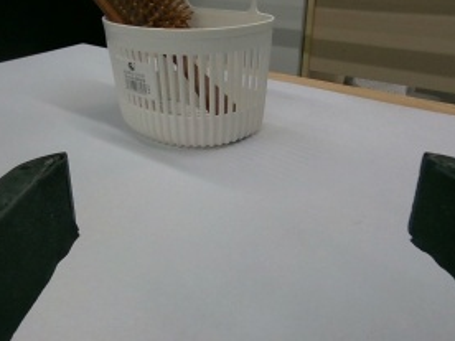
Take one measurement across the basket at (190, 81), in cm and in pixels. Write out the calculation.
Physical span ~ 13.8 cm
Opposite edges: (112, 66), (272, 34)
Span in the image = sqrt((272 - 112)**2 + (66 - 34)**2) = 163 px
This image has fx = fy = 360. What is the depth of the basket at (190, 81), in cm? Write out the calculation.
Depth = focal length * physical span / span in the image = 360 * 13.8 / 163 = 30.5 cm
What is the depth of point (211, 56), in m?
0.270
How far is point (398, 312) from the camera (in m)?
0.164
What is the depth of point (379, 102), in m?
0.396
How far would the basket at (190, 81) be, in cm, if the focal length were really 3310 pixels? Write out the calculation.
Depth = focal length * physical span / span in the image = 3310 * 13.8 / 163 = 280.2 cm
